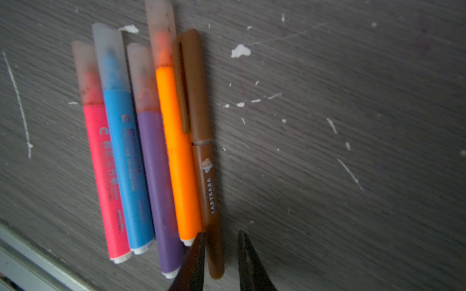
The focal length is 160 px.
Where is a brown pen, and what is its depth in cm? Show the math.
Position in the image: (188, 59)
Endpoints: (185, 32), (213, 278)
Size in pixels = sqrt((213 - 185)**2 + (278 - 32)**2) = 248 px
Actual size ~ 13.6 cm
Distance = focal length * actual size / size in pixels = 160 * 13.6 / 248 = 8.8 cm
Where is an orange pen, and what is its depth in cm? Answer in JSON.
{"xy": [170, 109], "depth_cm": 9.1}
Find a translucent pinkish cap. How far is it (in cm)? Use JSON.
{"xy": [139, 55], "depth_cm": 9.3}
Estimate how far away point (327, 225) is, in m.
0.10
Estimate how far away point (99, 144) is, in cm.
10.2
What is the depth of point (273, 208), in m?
0.10
